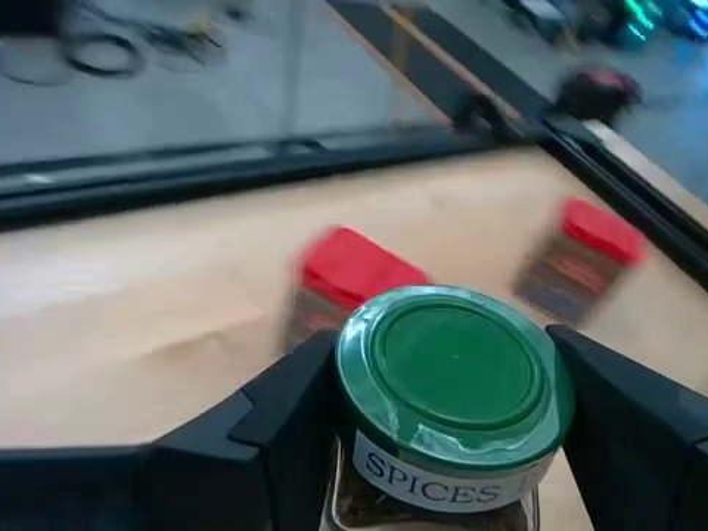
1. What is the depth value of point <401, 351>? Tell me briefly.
About 87 mm from the camera.
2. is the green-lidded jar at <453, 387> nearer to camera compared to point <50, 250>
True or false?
true
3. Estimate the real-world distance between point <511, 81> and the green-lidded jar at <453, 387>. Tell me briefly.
Roughly 3133 mm in a straight line.
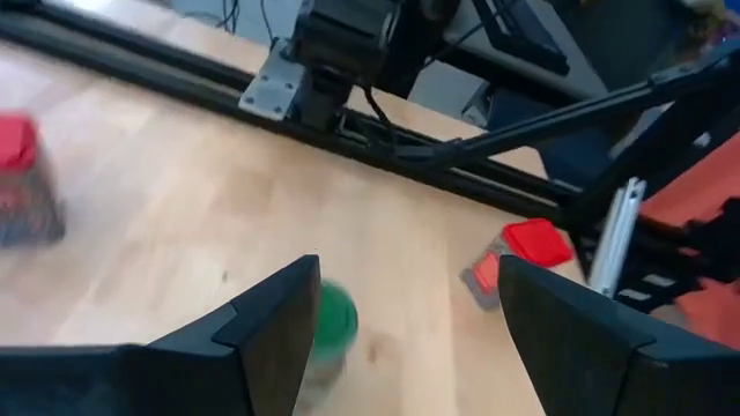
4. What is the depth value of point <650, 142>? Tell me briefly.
About 404 mm from the camera.
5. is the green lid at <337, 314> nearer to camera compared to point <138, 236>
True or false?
true
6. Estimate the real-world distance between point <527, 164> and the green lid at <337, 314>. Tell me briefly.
Roughly 482 mm in a straight line.
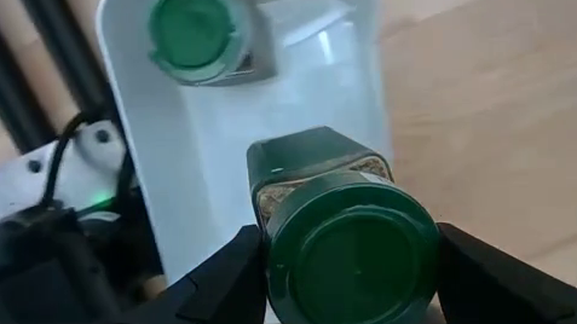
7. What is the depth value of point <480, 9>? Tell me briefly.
About 258 mm from the camera.
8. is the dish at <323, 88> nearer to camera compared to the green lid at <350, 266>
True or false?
false
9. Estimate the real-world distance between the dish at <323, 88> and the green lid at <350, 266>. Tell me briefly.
Roughly 201 mm in a straight line.
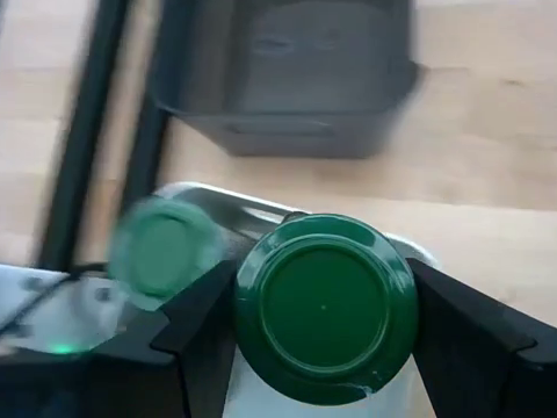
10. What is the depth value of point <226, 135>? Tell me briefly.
About 221 mm from the camera.
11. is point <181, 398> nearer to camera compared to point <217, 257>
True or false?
true
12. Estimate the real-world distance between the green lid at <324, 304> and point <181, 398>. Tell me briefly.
Roughly 37 mm in a straight line.
